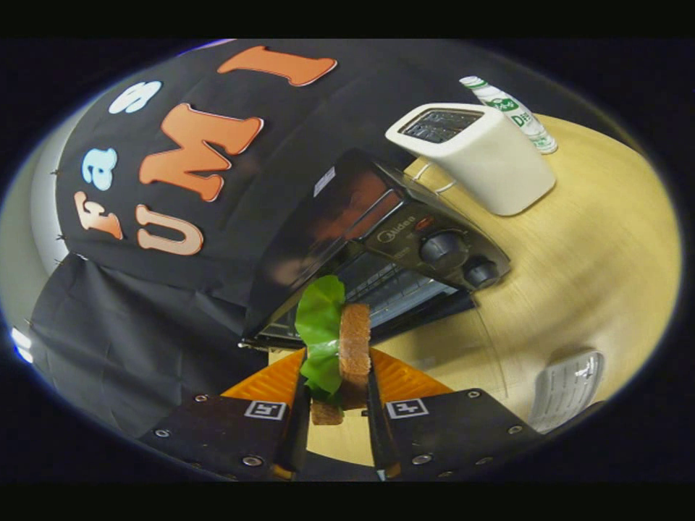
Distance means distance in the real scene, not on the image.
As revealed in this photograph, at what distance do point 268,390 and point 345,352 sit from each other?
42 millimetres

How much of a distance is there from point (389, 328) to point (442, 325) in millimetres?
84

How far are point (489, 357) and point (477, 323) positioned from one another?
50 mm

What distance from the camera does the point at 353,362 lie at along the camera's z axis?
0.341 ft

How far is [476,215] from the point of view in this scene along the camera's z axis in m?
0.30

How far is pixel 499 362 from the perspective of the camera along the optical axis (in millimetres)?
197

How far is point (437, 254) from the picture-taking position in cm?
15.9

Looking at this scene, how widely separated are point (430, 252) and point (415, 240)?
0.01m

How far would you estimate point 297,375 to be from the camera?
0.332 feet

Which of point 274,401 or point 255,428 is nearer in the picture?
point 255,428

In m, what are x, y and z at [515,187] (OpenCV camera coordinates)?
(0.202, -0.102, 0.220)

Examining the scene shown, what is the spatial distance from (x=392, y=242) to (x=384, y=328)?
222 millimetres

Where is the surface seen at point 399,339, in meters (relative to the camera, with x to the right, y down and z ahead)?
(0.078, 0.134, 0.329)

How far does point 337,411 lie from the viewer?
9.8 centimetres

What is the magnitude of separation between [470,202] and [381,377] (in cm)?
32.4

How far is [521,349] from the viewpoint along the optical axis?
0.600 ft

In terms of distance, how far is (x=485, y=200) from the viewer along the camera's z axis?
0.823ft

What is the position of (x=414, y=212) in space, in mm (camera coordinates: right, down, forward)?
(43, -35, 144)

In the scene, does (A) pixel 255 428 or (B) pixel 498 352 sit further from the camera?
(B) pixel 498 352

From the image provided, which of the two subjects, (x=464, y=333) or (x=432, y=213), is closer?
(x=432, y=213)

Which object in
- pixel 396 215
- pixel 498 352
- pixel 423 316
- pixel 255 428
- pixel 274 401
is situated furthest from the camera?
pixel 423 316

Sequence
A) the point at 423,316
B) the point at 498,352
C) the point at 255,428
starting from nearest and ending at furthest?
the point at 255,428
the point at 498,352
the point at 423,316

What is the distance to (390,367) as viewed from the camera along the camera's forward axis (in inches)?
4.23
